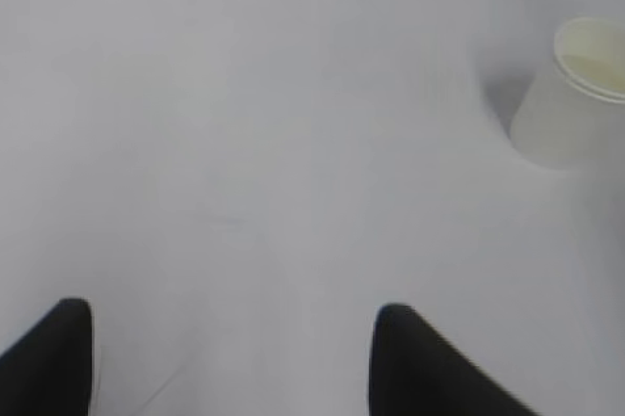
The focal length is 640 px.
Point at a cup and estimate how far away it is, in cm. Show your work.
Pixel: (578, 106)
Edges: (550, 166), (620, 27)
Size in pixels = sqrt((620 - 550)^2 + (166 - 27)^2) = 156 px
Real size: about 10.0 cm
Depth = focal length * real size / size in pixels = 640 * 10.0 / 156 = 41.0 cm
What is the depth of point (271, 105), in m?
0.464
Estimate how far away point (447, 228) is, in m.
0.412
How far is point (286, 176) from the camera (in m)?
0.426
